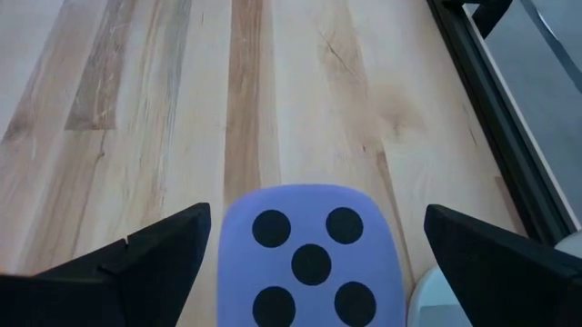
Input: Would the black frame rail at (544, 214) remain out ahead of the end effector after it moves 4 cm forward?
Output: yes
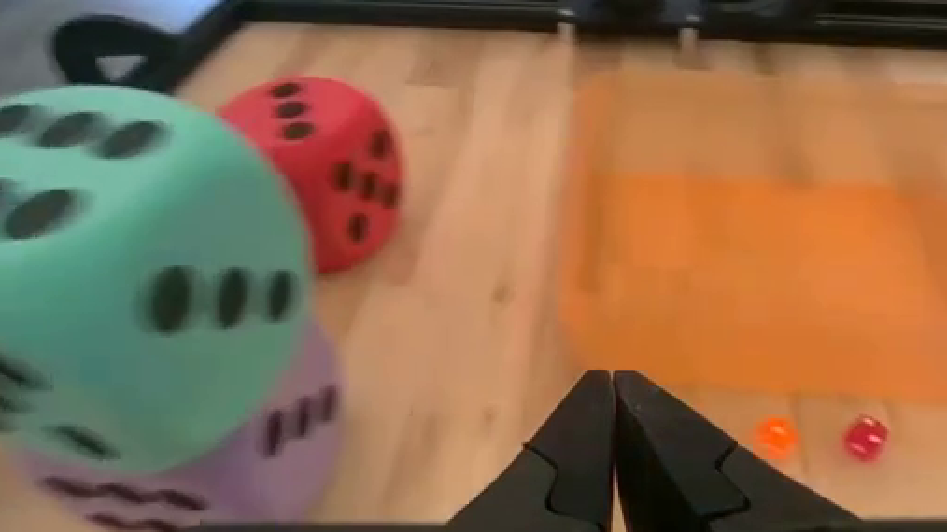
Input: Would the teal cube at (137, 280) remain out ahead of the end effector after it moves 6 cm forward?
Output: no
